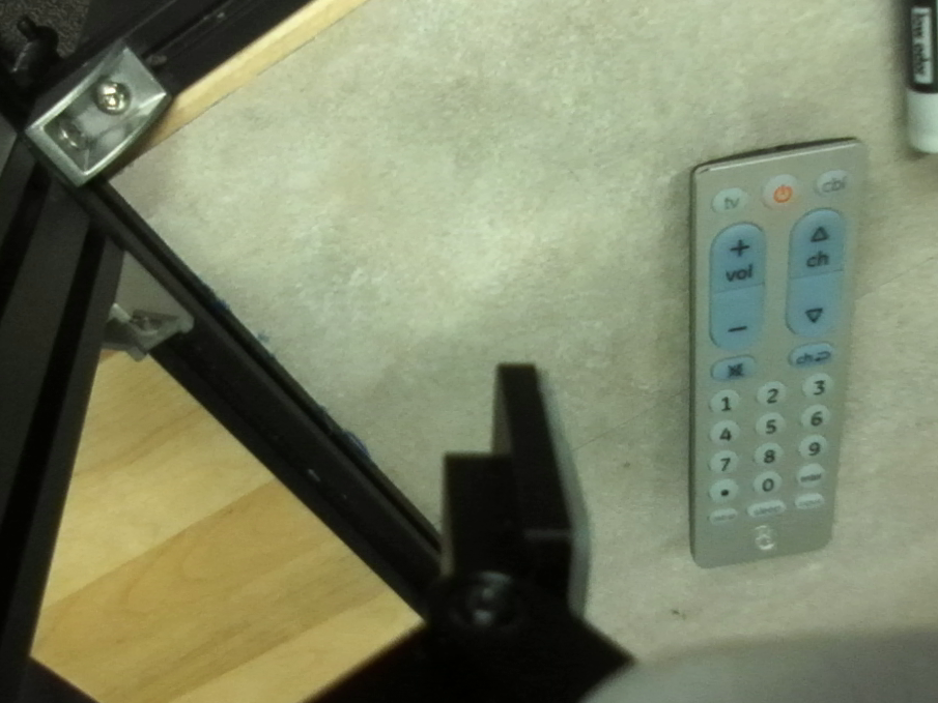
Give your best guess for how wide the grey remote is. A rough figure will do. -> The width across the grey remote works out to 0.05m.
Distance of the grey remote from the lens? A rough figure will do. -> Seen from the camera, the grey remote lies at a depth of 0.31m.
